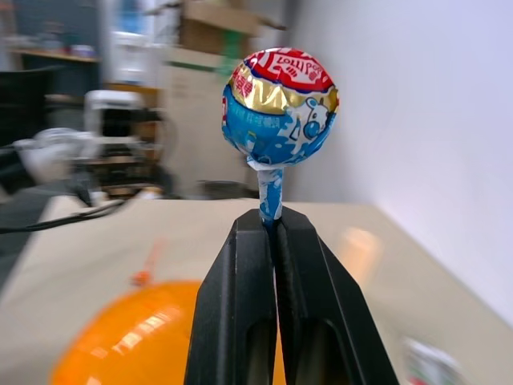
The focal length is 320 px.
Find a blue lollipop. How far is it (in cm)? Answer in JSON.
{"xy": [279, 109], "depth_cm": 7.6}
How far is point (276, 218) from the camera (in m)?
0.085
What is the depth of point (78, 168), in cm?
33.2
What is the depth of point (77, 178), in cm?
34.1
